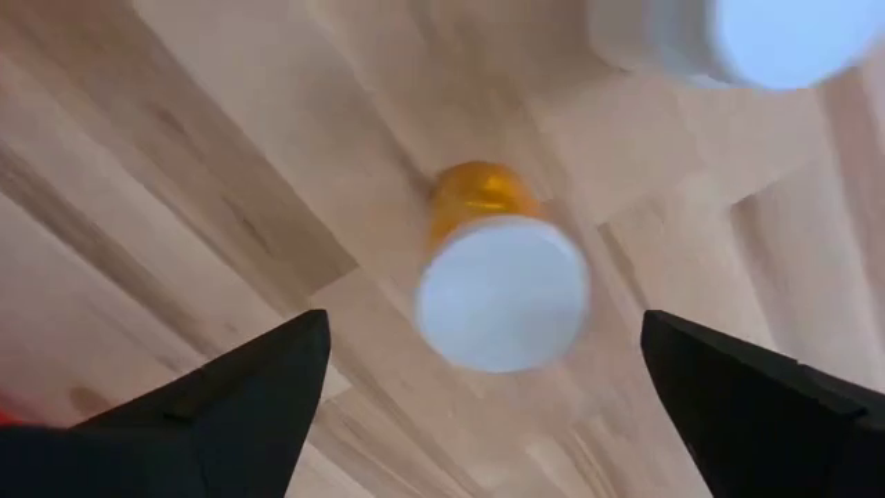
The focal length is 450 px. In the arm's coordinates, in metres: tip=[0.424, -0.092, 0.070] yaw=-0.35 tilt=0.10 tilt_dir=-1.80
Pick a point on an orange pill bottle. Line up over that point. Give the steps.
Orange pill bottle: at (499, 270)
Where the gripper would land: (487, 305)
Error right in the picture ≈ 0.003 m
Error up in the picture ≈ 0.011 m
Picture right, in the arm's axes = (cos(yaw), sin(yaw)) = (cos(-0.35), sin(-0.35)) = (0.939, -0.343)
Picture up, in the arm's axes = (-sin(yaw), cos(yaw)) = (0.343, 0.939)
Move = error right × picture right + error up × picture up = 0.003 × (0.939, -0.343) + 0.011 × (0.343, 0.939) = (0.007, 0.009) m
Target = tip + move = (0.424, -0.092) + (0.007, 0.009) = (0.431, -0.083) m
Length of the move = √(0.007² + 0.009²) = 0.011 m
Lined up before the move (within 0.02 m)? 0.011 < 0.02, so yes
